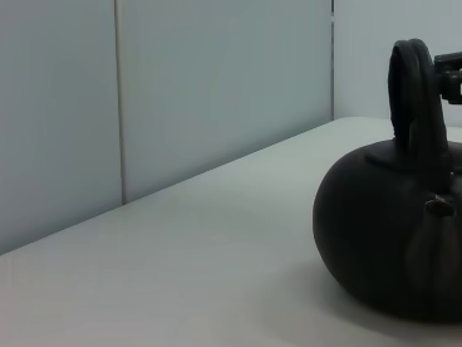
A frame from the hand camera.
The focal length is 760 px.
Input: Treating the image as a 2D array with row 0 at the bottom, is the arched handle in a lower-numbered row than the teapot?
Output: No.
Input: If the teapot were pushed directly toward the centre of the photo, which way would it move in the image, left or right?
Output: Left.
Input: For the teapot to be kept by the crop, which half of the frame should be trimmed off, left or right?
Output: Left.
